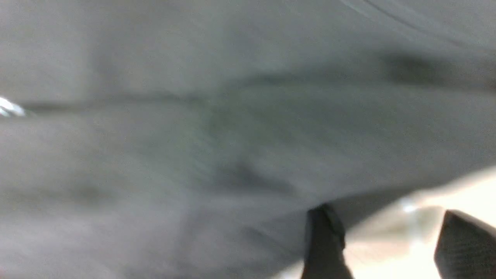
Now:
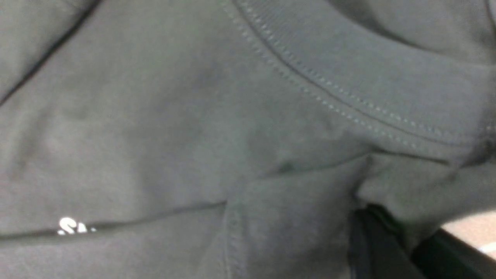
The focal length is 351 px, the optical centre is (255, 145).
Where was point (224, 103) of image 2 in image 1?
out of view
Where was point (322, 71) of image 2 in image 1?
out of view
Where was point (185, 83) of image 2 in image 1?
out of view
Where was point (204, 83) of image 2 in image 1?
out of view
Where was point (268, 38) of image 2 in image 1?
out of view
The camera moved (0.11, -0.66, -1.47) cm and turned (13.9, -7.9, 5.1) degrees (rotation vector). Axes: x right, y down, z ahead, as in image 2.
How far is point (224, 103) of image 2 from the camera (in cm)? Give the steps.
Match in image 1: out of view, so can't triangulate
Depth by eye ≈ 12.5 cm
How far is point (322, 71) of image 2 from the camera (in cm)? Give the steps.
Match in image 1: out of view, so can't triangulate
Depth by eye ≈ 11.5 cm
